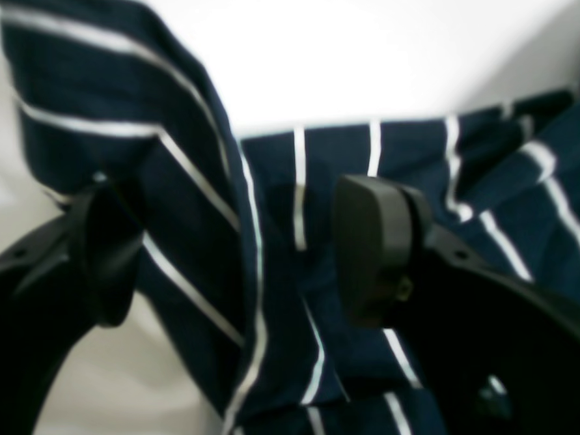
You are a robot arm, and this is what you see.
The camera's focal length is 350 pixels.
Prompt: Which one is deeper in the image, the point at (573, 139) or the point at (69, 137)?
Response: the point at (573, 139)

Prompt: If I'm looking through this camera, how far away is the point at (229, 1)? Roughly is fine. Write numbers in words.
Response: one hundred thirty-seven millimetres

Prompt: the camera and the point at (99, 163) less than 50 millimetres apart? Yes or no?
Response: no

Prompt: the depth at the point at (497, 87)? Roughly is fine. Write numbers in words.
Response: one hundred fifty millimetres

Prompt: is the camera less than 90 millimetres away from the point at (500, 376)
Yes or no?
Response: yes

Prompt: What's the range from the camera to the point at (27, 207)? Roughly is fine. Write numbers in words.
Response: one hundred twenty-eight millimetres

